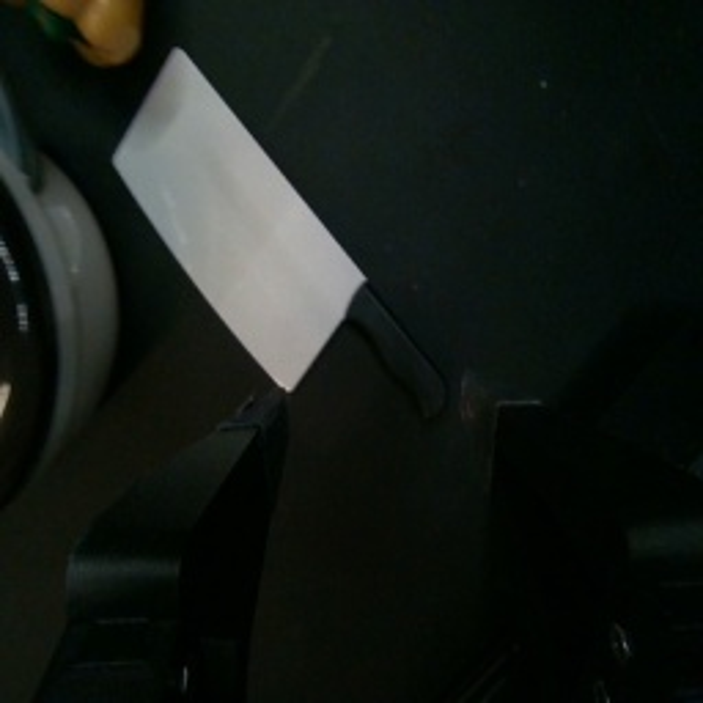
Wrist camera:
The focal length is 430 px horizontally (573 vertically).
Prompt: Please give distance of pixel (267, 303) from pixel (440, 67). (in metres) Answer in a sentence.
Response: They're about 0.111 m apart.

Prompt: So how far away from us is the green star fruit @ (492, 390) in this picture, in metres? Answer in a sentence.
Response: I don't see any green star fruit in this image.

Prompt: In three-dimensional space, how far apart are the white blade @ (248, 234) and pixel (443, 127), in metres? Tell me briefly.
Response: Roughly 0.095 m in a straight line.

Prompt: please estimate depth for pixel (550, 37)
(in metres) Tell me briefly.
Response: 0.189 m or so.

